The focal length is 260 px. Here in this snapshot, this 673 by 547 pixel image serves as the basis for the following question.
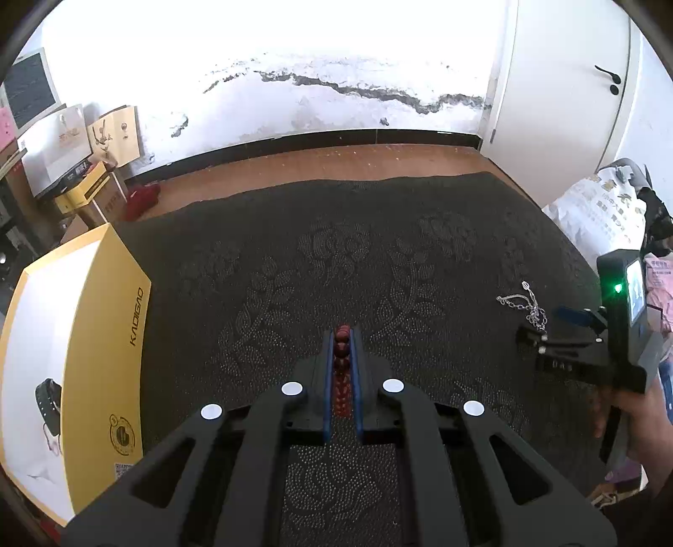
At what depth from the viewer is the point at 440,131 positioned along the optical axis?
4.743ft

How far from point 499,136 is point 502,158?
14.9 cm

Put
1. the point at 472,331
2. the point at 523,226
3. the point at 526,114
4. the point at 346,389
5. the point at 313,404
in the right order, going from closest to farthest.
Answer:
the point at 313,404
the point at 346,389
the point at 472,331
the point at 523,226
the point at 526,114

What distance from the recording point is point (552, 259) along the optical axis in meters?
0.300

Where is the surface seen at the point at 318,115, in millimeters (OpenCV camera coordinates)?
(-109, -895, 1269)

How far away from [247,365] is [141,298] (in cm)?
16.0

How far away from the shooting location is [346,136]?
1.398m

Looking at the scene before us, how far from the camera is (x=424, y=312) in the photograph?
0.254 metres

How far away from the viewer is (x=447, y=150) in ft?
4.873

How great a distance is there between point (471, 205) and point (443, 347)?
26.1cm

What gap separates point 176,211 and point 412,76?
1.482 meters

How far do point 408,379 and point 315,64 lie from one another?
1456 mm

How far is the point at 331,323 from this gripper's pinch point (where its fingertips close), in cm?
11.8

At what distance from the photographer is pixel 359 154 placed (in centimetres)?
138.0

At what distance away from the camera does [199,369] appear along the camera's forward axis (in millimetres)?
212

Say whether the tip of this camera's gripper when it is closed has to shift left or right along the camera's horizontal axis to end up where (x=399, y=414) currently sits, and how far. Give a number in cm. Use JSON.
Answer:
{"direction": "right", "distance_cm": 1.9}

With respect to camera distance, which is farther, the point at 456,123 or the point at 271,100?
the point at 456,123

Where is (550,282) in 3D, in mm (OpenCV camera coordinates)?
(303, 15, 273)

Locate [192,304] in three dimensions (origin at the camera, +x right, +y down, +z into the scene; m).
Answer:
(-0.164, 0.036, 0.258)

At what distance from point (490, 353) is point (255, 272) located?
27.2 cm

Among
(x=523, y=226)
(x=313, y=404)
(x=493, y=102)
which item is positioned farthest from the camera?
(x=493, y=102)

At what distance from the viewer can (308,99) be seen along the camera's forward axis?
118.7 centimetres

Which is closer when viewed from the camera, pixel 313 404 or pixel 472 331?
pixel 313 404

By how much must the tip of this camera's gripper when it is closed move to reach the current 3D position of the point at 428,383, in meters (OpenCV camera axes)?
(0.082, 0.065, 0.077)

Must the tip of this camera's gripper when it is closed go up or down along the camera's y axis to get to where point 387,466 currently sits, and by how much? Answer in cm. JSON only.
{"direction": "down", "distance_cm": 12.2}

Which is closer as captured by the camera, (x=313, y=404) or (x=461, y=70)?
(x=313, y=404)

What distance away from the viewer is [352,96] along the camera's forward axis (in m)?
1.213
